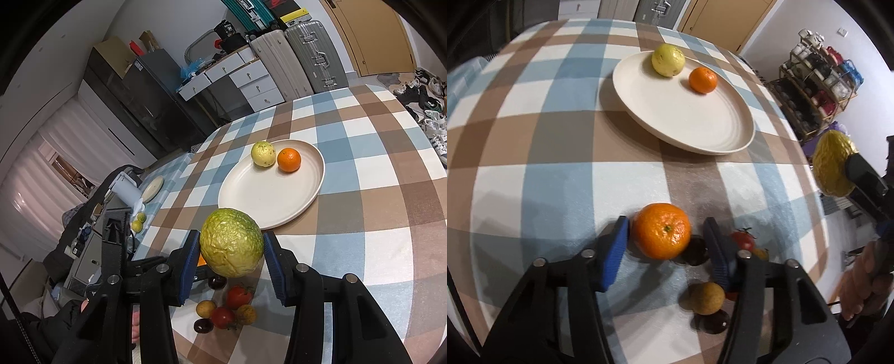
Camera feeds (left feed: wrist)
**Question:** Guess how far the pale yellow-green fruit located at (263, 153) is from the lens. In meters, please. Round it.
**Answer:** Approx. 0.32 meters.

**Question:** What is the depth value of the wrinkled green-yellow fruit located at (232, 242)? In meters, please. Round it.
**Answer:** Approx. 0.11 meters.

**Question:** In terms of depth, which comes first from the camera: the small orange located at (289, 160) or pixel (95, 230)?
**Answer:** The small orange located at (289, 160).

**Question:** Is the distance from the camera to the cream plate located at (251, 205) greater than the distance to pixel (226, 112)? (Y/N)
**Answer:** N.

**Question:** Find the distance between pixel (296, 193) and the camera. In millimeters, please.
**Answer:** Approx. 268 millimeters.

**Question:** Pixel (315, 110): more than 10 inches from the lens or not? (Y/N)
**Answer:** Y.

